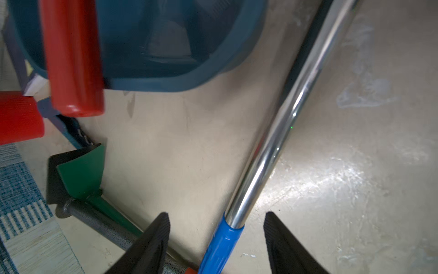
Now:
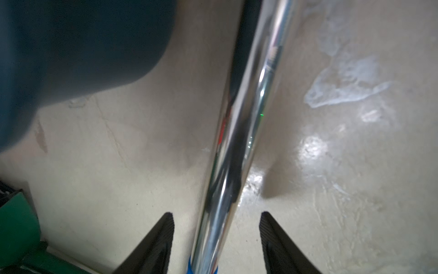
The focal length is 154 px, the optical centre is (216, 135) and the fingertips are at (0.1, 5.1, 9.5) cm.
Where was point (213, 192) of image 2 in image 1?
[250, 169]
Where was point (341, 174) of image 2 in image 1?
[357, 161]
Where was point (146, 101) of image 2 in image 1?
[219, 88]
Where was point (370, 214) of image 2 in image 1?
[377, 198]
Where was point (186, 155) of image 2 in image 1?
[237, 132]
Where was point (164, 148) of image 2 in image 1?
[222, 125]
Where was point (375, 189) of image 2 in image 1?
[383, 177]
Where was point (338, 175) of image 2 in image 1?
[354, 161]
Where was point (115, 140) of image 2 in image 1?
[186, 114]
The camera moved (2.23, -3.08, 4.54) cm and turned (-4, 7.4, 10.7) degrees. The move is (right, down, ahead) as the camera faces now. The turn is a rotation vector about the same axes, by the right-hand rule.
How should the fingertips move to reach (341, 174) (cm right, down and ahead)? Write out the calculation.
In image 1: (357, 161)
Lens distortion: small
With the camera's turn undone = (357, 161) rotated by (4, -7.4, -10.7) degrees = (325, 126)
Shift in y = 126 - 174 = -48 px
Pixels from centre = 126 - 135 = -9 px
Depth = (focal length × move down - pixels from centre × move ahead) / shift = (154 × (-3.08) - (-9) × 4.54) / (-48) = (-474.32 - (-40.86)) / (-48) = -433.46 / (-48) = 9.0 cm
Right of the camera ≈ 7.4 cm
Down from the camera ≈ 2.1 cm
Offset = (right, down, depth) - fingertips = (7.4, 2.1, 9.0) - (0.1, 5.1, 9.5) = (7.3, -3.0, -0.5) cm
Would the fingertips close on that exact spot? no
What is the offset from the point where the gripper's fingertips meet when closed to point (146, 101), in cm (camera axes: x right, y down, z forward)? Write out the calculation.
In image 1: (219, 88)
Lens distortion: small
With the camera's turn undone = (219, 88) rotated by (4, -7.4, -10.7) degrees = (189, 78)
Shift in x = 189 - 146 = 43 px
Pixels from centre = 189 - 216 = -27 px
Depth = (focal length × move right - pixels from centre × move ahead) / shift = (154 × 2.23 - (-27) × 4.54) / 43 = (343.42 - (-122.58)) / 43 = 466 / 43 = 10.8 cm
Right of the camera = (x - centre x) × depth / focal length = (146 - 216) × 10.8 / 154 = -4.9 cm
Down from the camera = (y - centre y) × depth / focal length = (101 - 135) × 10.8 / 154 = -2.4 cm
Offset = (right, down, depth) - fingertips = (-4.9, -2.4, 10.8) - (0.1, 5.1, 9.5) = (-5.0, -7.5, 1.3) cm
Would the fingertips close on that exact spot? no
